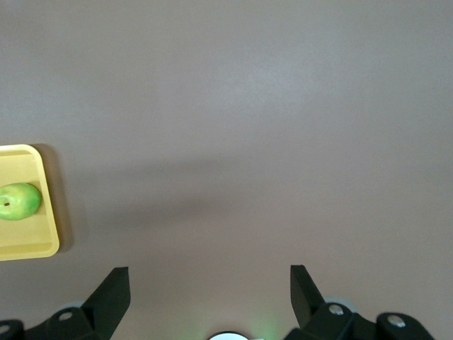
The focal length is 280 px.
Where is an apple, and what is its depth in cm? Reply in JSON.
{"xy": [19, 197], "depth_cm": 56.8}
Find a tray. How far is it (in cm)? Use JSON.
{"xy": [30, 237], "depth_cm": 65.1}
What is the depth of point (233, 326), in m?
0.703
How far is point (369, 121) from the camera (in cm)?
60.2
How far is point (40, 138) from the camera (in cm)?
61.0
